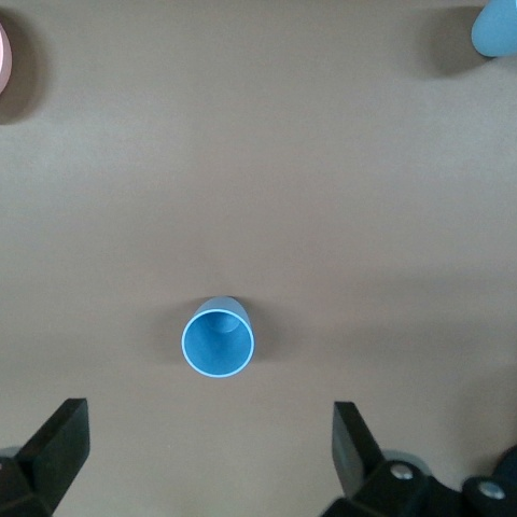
fingertip distance (the blue cup at (219, 334)) ... 38 centimetres
